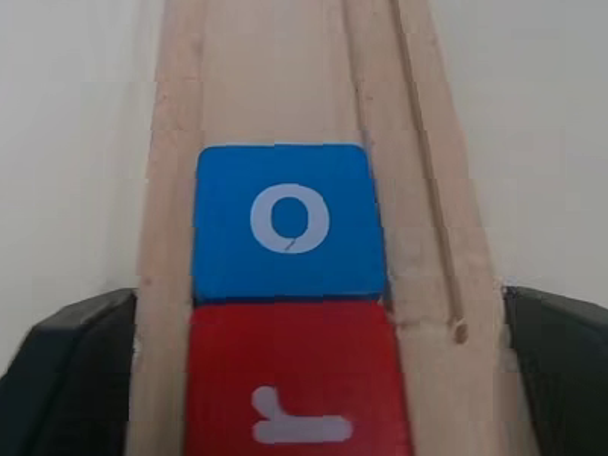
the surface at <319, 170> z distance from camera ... 10.7 centimeters
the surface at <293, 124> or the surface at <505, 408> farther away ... the surface at <293, 124>
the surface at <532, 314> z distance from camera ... 9.2 centimeters
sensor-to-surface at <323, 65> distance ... 12.7 centimeters
